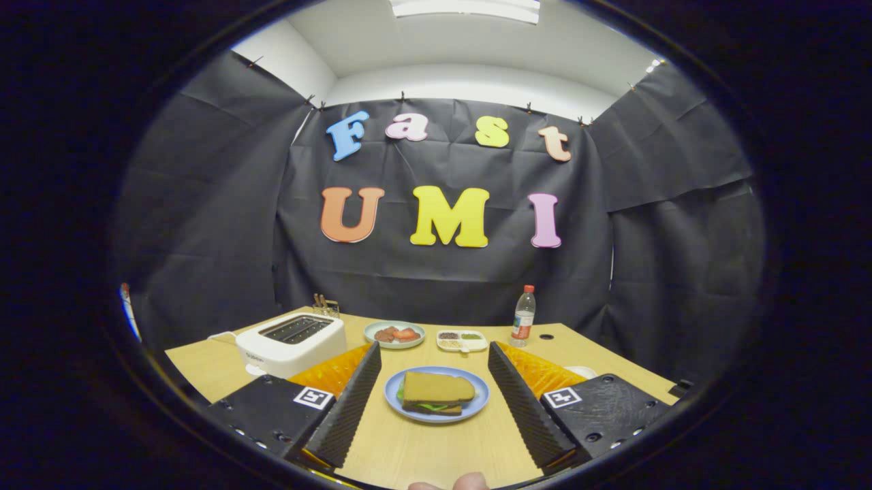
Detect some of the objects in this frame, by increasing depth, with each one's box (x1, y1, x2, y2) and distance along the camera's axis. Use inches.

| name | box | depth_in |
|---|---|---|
| white toaster | [236, 313, 347, 379] | 8.2 |
| sandwich | [397, 371, 476, 416] | 11.3 |
| blue plate | [384, 366, 490, 423] | 13.4 |
| white divided tray | [436, 329, 488, 352] | 24.2 |
| plastic bottle | [509, 284, 535, 347] | 24.3 |
| orange letter U | [321, 187, 385, 243] | 37.3 |
| blue letter F | [326, 110, 369, 161] | 38.4 |
| yellow letter M | [410, 186, 489, 248] | 40.1 |

